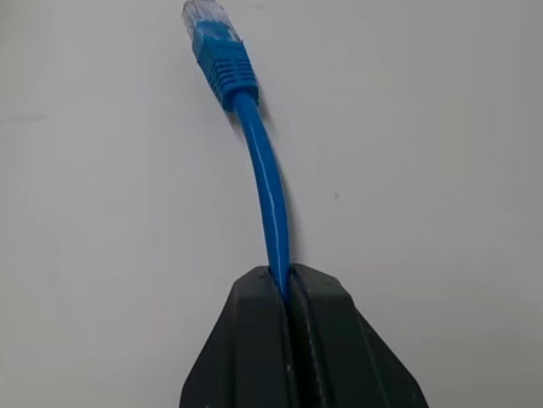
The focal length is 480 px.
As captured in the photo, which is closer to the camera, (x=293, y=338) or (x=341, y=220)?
(x=293, y=338)

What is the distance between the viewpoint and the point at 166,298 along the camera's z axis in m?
0.11

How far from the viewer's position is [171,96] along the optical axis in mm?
139

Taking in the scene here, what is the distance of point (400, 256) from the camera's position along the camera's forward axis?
113 mm

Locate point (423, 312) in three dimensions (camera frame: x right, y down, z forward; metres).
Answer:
(0.033, 0.024, 0.106)

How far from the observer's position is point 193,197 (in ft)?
0.40

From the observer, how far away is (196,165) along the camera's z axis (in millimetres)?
126

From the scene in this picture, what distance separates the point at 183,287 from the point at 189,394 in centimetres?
4.5

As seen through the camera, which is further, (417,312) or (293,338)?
(417,312)

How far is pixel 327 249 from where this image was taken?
113mm

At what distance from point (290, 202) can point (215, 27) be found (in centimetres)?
5.5

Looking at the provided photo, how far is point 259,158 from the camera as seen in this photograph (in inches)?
4.57

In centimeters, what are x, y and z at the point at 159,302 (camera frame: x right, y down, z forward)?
(-2.5, 2.2, 10.5)

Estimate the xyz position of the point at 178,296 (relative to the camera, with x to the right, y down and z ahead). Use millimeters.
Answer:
(-21, 21, 106)

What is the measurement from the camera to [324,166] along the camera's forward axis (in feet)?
0.41

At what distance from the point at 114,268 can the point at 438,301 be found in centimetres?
7.4

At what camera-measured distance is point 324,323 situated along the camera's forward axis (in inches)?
2.82

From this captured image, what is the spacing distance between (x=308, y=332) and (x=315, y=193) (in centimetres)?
5.5

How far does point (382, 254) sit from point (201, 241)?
1.68 inches

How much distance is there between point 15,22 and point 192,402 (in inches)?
6.04

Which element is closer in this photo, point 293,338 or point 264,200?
point 293,338
